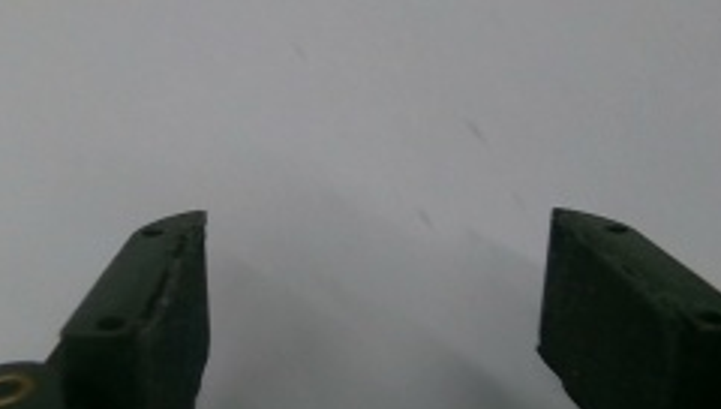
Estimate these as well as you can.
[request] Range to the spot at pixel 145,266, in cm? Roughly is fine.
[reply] 8 cm
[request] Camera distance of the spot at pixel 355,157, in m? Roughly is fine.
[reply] 0.15 m
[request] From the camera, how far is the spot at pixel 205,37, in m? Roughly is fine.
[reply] 0.16 m
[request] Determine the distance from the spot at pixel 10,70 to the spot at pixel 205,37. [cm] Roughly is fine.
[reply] 5 cm
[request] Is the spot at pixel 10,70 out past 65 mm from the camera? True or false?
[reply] true
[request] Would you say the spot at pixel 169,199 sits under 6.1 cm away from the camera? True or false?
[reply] false
